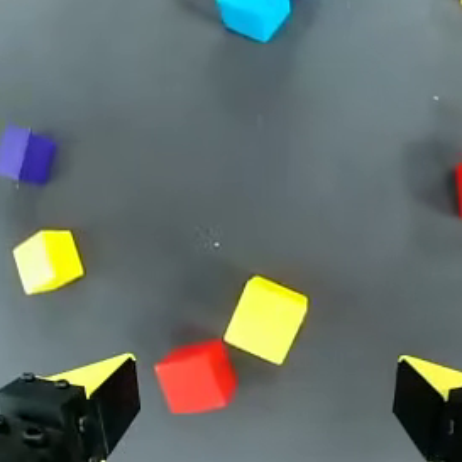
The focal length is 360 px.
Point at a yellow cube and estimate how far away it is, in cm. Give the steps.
Pixel: (266, 319)
Opposite edges: (237, 306), (297, 333)
Span in the image = √((297 − 237)² + (333 − 306)²) = 66 px
True span ≈ 3.0 cm
Depth = focal length × true span ÷ span in the image = 360 × 3.0 ÷ 66 = 16.4 cm
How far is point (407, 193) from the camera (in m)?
0.18
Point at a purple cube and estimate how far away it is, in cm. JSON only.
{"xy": [24, 154], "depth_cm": 18.3}
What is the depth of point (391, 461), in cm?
17.8
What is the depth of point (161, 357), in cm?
19.8
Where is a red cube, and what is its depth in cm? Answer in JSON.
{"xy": [195, 374], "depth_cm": 16.4}
